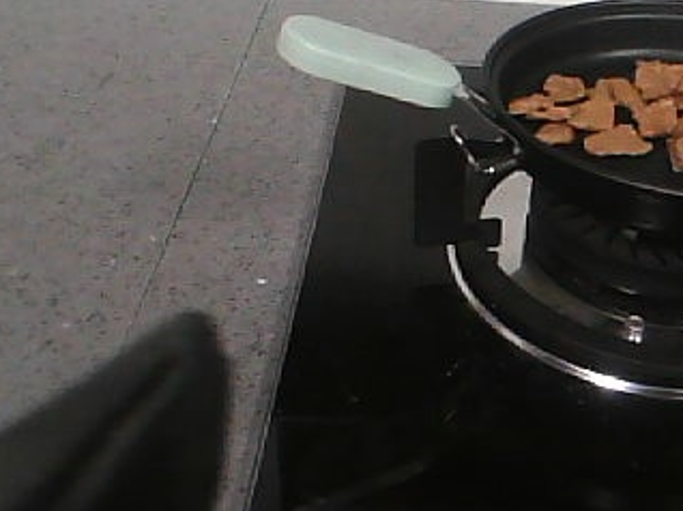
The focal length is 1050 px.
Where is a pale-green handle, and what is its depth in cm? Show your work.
Location: (336, 52)
Edge pixels: (279, 35), (458, 88)
Size in the image = √((458 - 279)² + (88 - 35)²) = 187 px
Actual size ≈ 6.3 cm
Depth = focal length × actual size / size in the image = 1050 × 6.3 / 187 = 35.4 cm
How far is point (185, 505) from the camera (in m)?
0.105
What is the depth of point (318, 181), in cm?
49.3
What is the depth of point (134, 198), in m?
0.471
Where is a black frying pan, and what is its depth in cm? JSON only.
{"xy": [589, 41], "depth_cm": 46.8}
